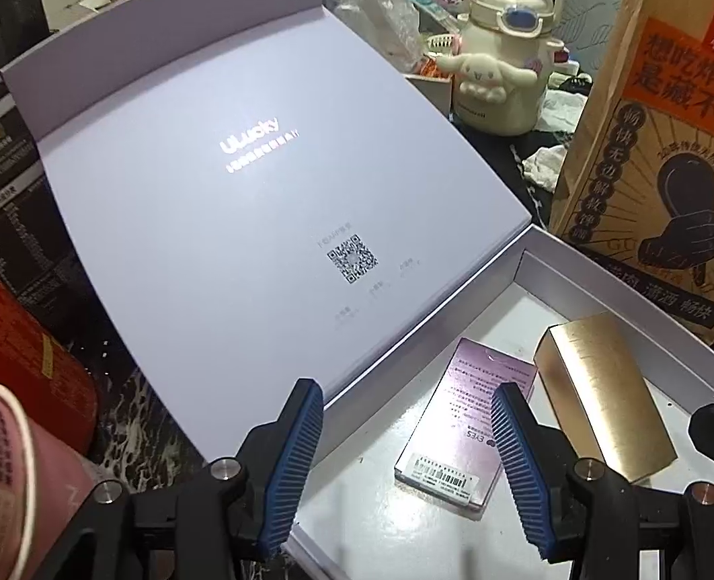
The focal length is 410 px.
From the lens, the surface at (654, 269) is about 21 cm away.
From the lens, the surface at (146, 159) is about 19 cm away.
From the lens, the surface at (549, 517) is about 6 cm away.
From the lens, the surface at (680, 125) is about 14 cm away.
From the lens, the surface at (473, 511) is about 19 cm away.
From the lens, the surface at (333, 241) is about 20 cm away.
